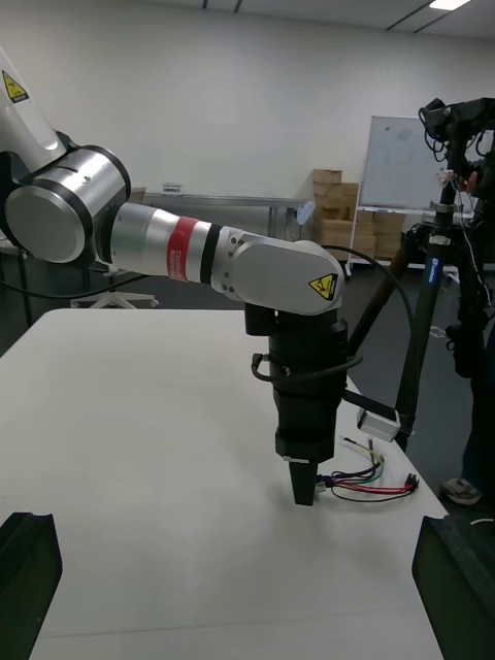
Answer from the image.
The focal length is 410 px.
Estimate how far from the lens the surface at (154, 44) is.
roughly 4.39 m
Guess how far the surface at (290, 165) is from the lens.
roughly 4.92 m
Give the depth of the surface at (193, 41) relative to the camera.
roughly 4.42 m
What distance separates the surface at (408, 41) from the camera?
roughly 4.64 m
